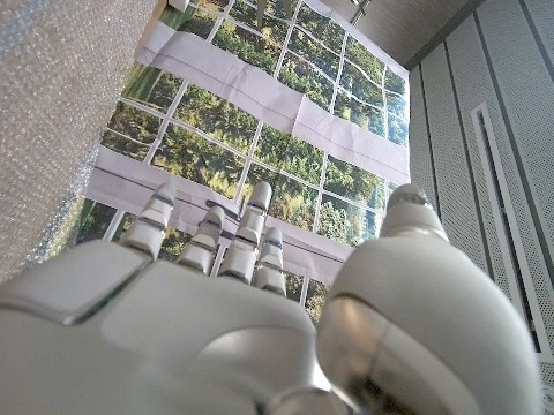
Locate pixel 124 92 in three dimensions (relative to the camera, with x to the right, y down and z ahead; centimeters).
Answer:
(-33.2, -23.0, 55.7)

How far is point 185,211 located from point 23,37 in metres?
0.315

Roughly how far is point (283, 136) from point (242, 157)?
0.134m

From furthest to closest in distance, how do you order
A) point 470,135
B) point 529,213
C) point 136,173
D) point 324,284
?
point 470,135, point 529,213, point 324,284, point 136,173

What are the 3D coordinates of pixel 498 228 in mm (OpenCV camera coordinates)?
(1008, 91, 1192)

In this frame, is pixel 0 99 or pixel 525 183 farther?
pixel 525 183

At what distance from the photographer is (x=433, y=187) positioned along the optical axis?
156.1 cm

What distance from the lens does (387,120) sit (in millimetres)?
880

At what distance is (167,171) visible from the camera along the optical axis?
20.93 inches

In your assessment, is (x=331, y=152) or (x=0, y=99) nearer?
(x=0, y=99)

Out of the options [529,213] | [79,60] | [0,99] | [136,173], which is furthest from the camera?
[529,213]

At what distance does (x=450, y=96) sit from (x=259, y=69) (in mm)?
1514

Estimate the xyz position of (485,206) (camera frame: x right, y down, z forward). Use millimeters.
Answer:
(1011, -1, 1270)

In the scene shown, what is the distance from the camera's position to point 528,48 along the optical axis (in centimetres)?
134.0

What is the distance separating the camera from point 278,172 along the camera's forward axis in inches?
25.09

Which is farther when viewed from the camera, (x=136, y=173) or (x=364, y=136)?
(x=364, y=136)

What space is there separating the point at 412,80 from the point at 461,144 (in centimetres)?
80.9

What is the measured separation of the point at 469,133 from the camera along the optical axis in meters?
1.474

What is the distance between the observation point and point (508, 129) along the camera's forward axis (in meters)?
1.295

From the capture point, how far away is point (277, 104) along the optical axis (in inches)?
28.17

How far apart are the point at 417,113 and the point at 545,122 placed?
77.8 centimetres

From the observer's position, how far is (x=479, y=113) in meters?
1.457

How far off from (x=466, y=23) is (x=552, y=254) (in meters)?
1.502
